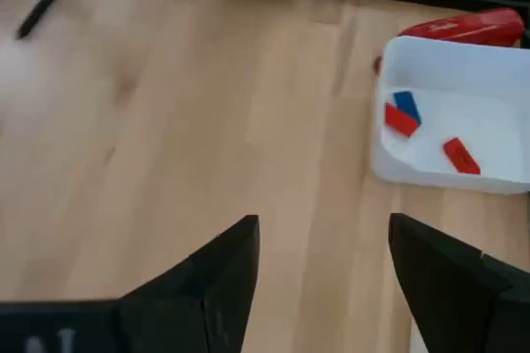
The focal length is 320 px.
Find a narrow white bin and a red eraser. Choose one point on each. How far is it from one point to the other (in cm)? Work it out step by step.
Narrow white bin: at (489, 90), depth: about 37.4 cm
Red eraser: at (455, 151), depth: about 35.8 cm
Offset across the image: about 8.8 cm
Depth offset = 37.4 - 35.8 = 1.6 cm
Straight-line distance = sqrt(offset across the image^2 + depth offset^2) = sqrt(8.8^2 + 1.6^2) = 8.9 cm
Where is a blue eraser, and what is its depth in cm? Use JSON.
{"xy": [405, 103], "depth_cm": 38.1}
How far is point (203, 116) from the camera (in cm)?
38.3
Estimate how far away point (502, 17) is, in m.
0.37
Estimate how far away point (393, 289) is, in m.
0.32
